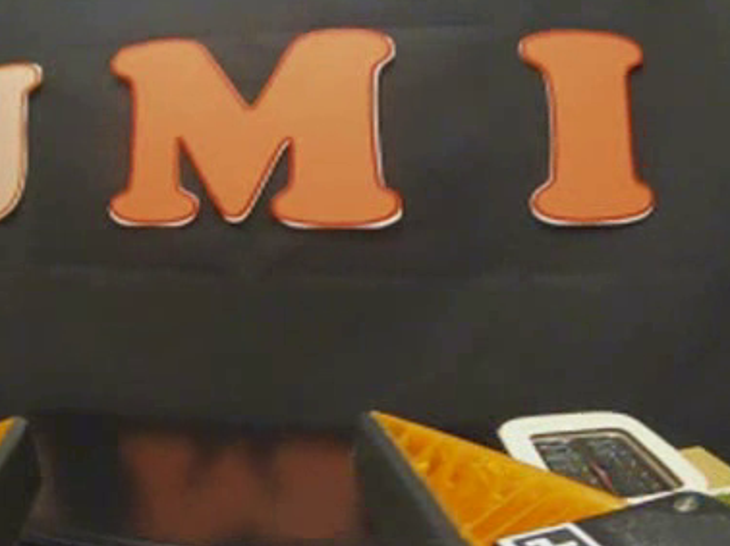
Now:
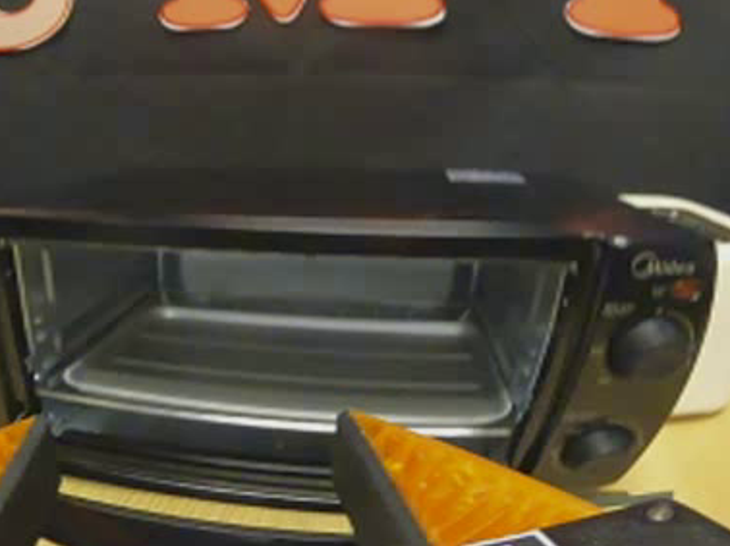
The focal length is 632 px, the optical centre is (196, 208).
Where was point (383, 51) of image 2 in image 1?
[336, 251]
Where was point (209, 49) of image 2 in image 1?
[159, 244]
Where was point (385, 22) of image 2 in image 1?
[338, 223]
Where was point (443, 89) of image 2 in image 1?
[397, 290]
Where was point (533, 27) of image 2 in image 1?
[496, 219]
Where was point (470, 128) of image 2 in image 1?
[421, 334]
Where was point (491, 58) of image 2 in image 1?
[449, 256]
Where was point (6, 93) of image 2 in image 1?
out of view
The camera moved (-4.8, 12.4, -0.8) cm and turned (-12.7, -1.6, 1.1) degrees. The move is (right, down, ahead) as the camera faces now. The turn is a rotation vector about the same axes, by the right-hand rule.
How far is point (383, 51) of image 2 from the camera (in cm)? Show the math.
Match in image 1: (336, 251)
Lens distortion: too large to triangulate
Estimated depth ≈ 82.4 cm
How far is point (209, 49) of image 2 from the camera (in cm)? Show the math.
Match in image 1: (159, 244)
Lens distortion: too large to triangulate
Estimated depth ≈ 91.2 cm
